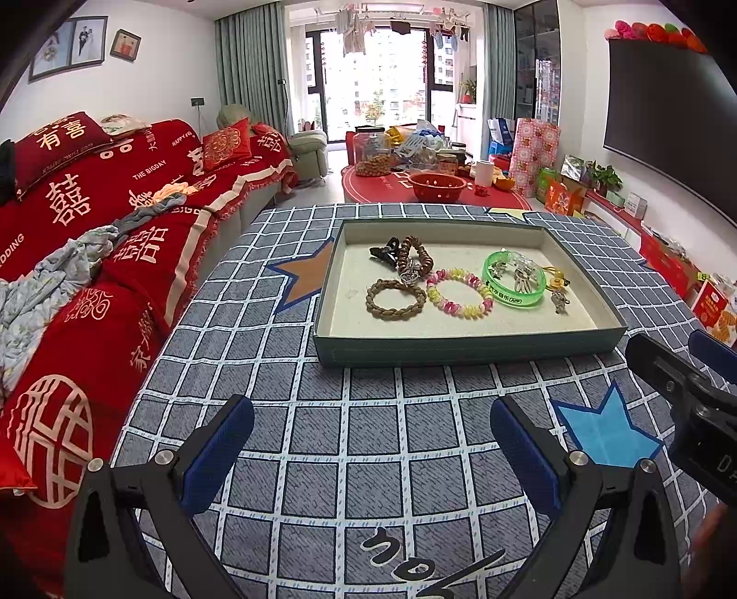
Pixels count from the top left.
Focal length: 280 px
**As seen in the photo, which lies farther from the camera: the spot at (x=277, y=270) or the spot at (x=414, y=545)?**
spot at (x=277, y=270)

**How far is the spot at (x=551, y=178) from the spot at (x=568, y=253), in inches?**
92.9

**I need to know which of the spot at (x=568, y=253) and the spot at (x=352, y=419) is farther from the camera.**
spot at (x=568, y=253)

